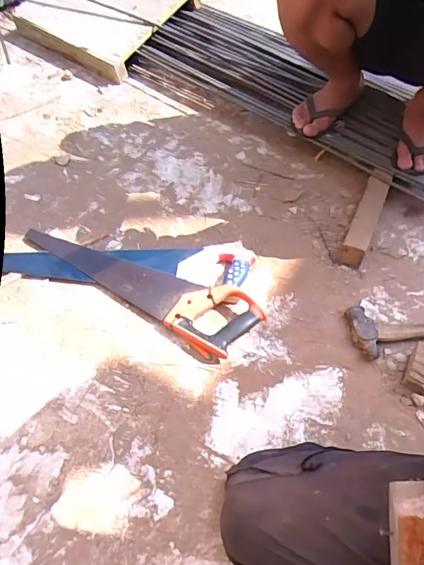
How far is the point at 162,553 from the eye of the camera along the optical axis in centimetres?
55.6

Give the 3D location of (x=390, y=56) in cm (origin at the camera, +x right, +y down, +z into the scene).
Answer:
(40.7, -51.6, 97.0)

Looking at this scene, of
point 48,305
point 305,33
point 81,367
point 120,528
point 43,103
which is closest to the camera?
point 120,528

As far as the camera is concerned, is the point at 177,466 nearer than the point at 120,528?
No

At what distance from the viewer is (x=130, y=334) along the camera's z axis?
0.75 metres

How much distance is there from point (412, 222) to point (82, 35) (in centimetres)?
114.6

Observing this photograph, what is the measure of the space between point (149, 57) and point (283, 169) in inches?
22.38

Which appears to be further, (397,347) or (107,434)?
(397,347)

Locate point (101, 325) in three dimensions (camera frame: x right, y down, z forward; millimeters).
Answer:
(-196, 77, 755)

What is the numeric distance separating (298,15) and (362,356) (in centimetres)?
66.8

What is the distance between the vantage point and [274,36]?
1333 mm

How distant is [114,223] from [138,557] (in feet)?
2.03

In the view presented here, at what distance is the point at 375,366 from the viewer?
2.452 ft

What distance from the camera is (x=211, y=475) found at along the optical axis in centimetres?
61.9

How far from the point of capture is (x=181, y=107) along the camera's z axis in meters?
1.25

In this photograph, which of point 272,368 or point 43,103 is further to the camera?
point 43,103

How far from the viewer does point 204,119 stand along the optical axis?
120.9cm

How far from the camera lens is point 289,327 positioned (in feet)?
2.60

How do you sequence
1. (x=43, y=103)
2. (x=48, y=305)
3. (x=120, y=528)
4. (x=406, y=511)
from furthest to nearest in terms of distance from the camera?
(x=43, y=103), (x=48, y=305), (x=120, y=528), (x=406, y=511)

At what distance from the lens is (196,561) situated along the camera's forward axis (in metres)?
0.56

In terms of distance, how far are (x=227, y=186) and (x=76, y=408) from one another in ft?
2.01

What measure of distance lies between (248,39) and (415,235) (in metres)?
0.82

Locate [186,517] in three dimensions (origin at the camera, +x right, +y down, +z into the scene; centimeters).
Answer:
(-3.6, 32.4, 58.4)
